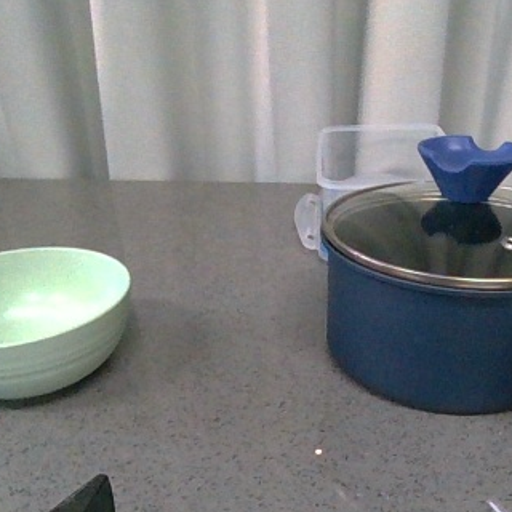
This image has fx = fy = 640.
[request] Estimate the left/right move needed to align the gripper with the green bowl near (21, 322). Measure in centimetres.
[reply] Left by 21.0 centimetres.
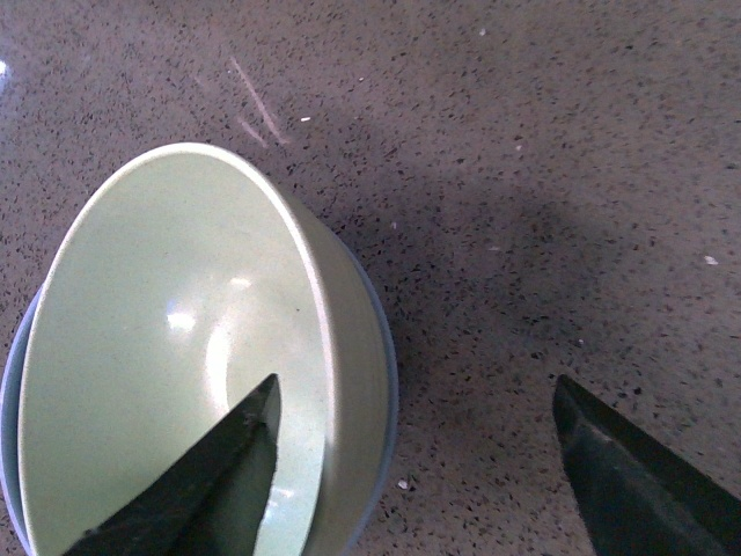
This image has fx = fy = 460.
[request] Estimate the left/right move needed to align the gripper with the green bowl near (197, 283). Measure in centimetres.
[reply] Left by 7.7 centimetres.
